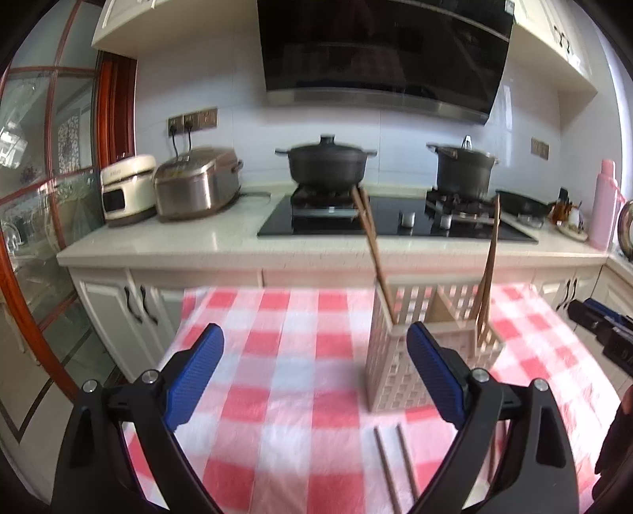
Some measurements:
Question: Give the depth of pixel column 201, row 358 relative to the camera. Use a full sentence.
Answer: Pixel column 201, row 358 lies at roughly 0.089 m from the camera.

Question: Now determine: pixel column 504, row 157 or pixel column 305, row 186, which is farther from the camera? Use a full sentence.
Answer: When pixel column 504, row 157 and pixel column 305, row 186 are compared by camera distance, the farther is pixel column 504, row 157.

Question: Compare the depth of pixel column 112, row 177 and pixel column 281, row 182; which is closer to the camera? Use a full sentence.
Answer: Pixel column 112, row 177 and pixel column 281, row 182 differ in depth, and the closer of them is pixel column 112, row 177.

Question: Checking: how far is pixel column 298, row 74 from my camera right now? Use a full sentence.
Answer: The estimated depth of pixel column 298, row 74 from the camera is 0.667 m.

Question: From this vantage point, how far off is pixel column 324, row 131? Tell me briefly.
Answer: Pixel column 324, row 131 sits 0.892 m from the camera.

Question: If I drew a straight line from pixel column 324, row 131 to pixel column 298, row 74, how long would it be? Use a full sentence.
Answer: The Euclidean distance from pixel column 324, row 131 to pixel column 298, row 74 measures 0.274 m.

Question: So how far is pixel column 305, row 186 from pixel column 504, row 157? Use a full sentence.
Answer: The Euclidean distance from pixel column 305, row 186 to pixel column 504, row 157 measures 1.046 m.

